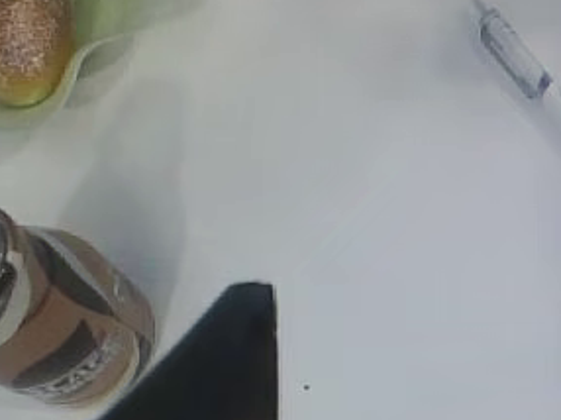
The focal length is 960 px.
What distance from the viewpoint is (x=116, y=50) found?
0.50m

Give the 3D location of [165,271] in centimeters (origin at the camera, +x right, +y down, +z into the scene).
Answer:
(-5.1, 2.7, 45.5)

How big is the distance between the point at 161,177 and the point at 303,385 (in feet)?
0.39

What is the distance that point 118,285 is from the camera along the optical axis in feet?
1.30

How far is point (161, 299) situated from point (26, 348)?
10.6cm

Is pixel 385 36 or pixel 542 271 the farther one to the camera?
pixel 385 36

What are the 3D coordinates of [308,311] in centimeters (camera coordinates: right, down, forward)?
(1.3, 4.4, 43.9)

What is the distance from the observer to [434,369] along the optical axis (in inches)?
16.64

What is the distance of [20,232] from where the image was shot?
32.7 centimetres

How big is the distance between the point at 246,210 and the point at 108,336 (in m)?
0.10

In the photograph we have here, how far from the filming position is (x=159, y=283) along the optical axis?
1.486 feet

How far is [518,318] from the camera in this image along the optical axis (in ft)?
1.39

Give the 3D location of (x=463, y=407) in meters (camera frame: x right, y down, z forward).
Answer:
(0.078, 0.083, 0.416)

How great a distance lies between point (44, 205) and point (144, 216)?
4.8cm

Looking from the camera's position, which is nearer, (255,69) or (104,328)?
(104,328)

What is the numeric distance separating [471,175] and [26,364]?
0.21m

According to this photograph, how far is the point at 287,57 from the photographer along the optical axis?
19.02 inches

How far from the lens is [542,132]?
45.1 cm

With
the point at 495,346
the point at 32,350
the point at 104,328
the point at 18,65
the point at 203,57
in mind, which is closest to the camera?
the point at 32,350

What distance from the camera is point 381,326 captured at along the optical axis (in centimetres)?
43.2

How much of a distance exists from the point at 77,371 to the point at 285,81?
0.17m

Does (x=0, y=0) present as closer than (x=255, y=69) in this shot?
Yes

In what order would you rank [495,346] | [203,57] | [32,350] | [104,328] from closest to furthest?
[32,350] < [104,328] < [495,346] < [203,57]
